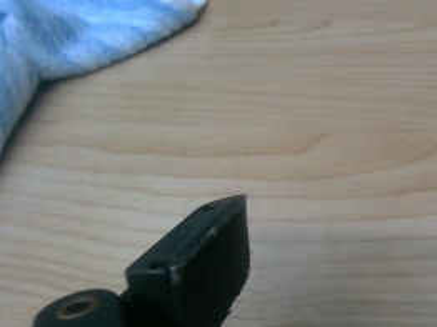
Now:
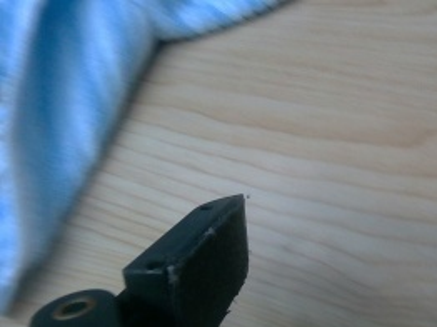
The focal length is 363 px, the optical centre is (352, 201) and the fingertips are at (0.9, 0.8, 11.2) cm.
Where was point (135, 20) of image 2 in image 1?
[7, 59]
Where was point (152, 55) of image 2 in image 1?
[34, 95]
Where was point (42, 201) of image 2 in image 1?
out of view
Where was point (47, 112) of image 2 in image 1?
out of view
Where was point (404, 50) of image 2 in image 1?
[295, 64]
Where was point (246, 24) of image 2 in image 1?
[138, 55]
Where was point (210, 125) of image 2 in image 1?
[101, 158]
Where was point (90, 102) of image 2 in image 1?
out of view
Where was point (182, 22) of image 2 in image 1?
[67, 59]
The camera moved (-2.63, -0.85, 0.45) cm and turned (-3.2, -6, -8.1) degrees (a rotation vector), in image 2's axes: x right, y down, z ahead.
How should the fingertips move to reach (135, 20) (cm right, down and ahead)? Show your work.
In image 1: (7, 59)
Lens distortion: small
Corrected for the turn = (7, 59) rotated by (3.2, 6, 8.1) degrees = (88, 6)
Parallax in x = 88 − 135 = -47 px
Pixels from centre = 88 − 352 = -264 px
Depth = (focal length × move right − pixels from centre × move ahead) / parallax = (363 × (-2.63) − (-264) × 0.45) / (-47) = (-954.69 − (-118.8)) / (-47) = -835.89 / (-47) = 17.8 cm
Right of the camera = (x − centre x) × depth / focal length = (135 − 352) × 17.8 / 363 = -10.6 cm
Down from the camera = (y − centre y) × depth / focal length = (20 − 201) × 17.8 / 363 = -8.9 cm
From the fingertips = (right, down, depth) − fingertips = (-10.6, -8.9, 17.8) − (0.9, 0.8, 11.2) = (-11.5, -9.7, 6.6) cm
Between the fingers? no
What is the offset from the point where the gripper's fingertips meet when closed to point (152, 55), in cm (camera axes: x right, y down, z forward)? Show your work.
In image 1: (34, 95)
Lens distortion: small
Corrected for the turn = (34, 95) rotated by (3.2, 6, 8.1) degrees = (108, 43)
Parallax in x = 108 − 152 = -44 px
Pixels from centre = 108 − 352 = -244 px
Depth = (focal length × move right − pixels from centre × move ahead) / parallax = (363 × (-2.63) − (-244) × 0.45) / (-44) = (-954.69 − (-109.8)) / (-44) = -844.89 / (-44) = 19.2 cm
Right of the camera = (x − centre x) × depth / focal length = (152 − 352) × 19.2 / 363 = -10.6 cm
Down from the camera = (y − centre y) × depth / focal length = (55 − 201) × 19.2 / 363 = -7.7 cm
From the fingertips = (right, down, depth) − fingertips = (-10.6, -7.7, 19.2) − (0.9, 0.8, 11.2) = (-11.5, -8.5, 8.0) cm
Between the fingers? no
